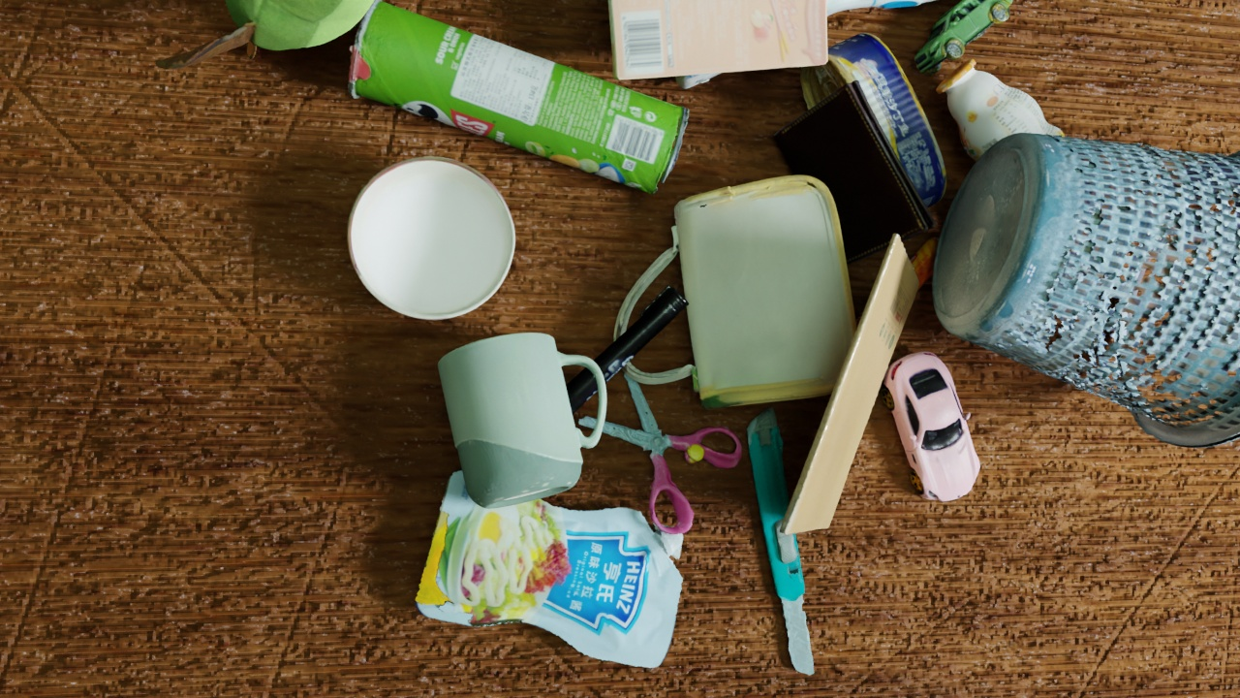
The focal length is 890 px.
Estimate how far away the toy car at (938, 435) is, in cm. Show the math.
Opposite edges: (907, 354), (958, 498)
Physical size across the line of sight ~ 12.1 cm
Size in pixels = sqrt((958 - 907)**2 + (498 - 354)**2) = 153 px
Depth = focal length * physical size / size in pixels = 890 * 12.1 / 153 = 70.4 cm
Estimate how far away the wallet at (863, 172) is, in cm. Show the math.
Opposite edges: (809, 109), (884, 247)
Physical size across the line of sight ~ 12.0 cm
Size in pixels = sqrt((884 - 809)**2 + (247 - 109)**2) = 157 px
Depth = focal length * physical size / size in pixels = 890 * 12.0 / 157 = 68.0 cm
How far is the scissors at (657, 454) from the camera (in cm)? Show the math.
Opposite edges: (627, 383), (740, 444)
Physical size across the line of sight ~ 9.8 cm
Size in pixels = sqrt((740 - 627)**2 + (444 - 383)**2) = 128 px
Depth = focal length * physical size / size in pixels = 890 * 9.8 / 128 = 68.1 cm
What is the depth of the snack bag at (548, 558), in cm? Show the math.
Opposite edges: (431, 539), (679, 600)
Physical size across the line of sight ~ 18.7 cm
Size in pixels = sqrt((679 - 431)**2 + (600 - 539)**2) = 255 px
Depth = focal length * physical size / size in pixels = 890 * 18.7 / 255 = 65.3 cm
